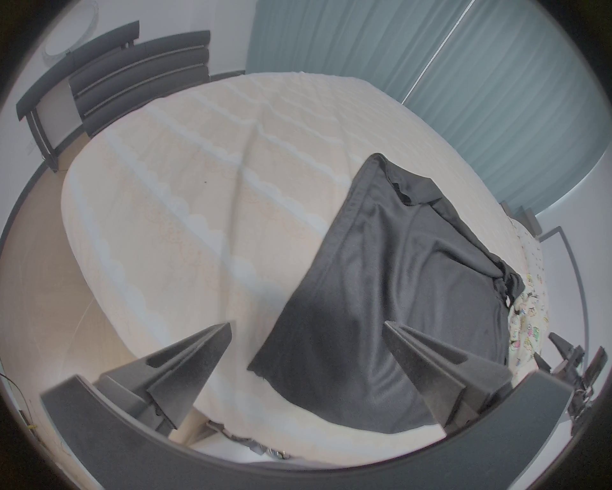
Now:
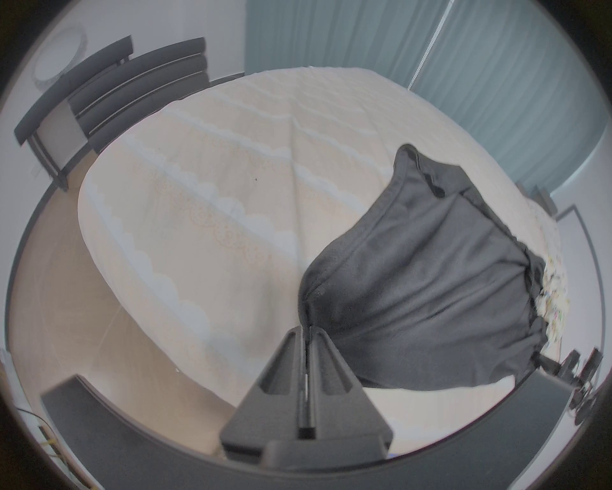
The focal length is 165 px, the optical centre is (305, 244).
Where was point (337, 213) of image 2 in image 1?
[273, 218]
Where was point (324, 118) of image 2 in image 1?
[292, 125]
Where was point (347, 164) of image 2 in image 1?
[299, 170]
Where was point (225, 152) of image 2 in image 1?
[186, 155]
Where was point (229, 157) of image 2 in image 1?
[188, 159]
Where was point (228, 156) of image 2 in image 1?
[187, 159]
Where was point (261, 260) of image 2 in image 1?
[192, 255]
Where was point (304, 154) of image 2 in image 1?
[258, 160]
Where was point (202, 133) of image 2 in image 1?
[172, 134]
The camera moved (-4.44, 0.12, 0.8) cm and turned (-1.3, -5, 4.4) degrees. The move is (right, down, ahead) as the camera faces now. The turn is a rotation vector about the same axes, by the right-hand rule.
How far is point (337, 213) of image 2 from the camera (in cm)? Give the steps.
Match in image 1: (273, 218)
Lens distortion: small
Corrected for the turn = (273, 218) rotated by (1.3, 5, -4.4) degrees = (286, 216)
Shift in x = 286 - 337 = -51 px
Pixels from centre = 286 - 305 = -19 px
Depth = (focal length * move right - pixels from centre * move ahead) / shift = (165 * (-4.44) - (-19) * 0.8) / (-51) = (-732.6 - (-15.2)) / (-51) = -717.4 / (-51) = 14.1 cm
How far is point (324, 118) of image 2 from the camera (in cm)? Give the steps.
Match in image 1: (292, 125)
Lens distortion: too large to triangulate
Depth ≈ 21.2 cm
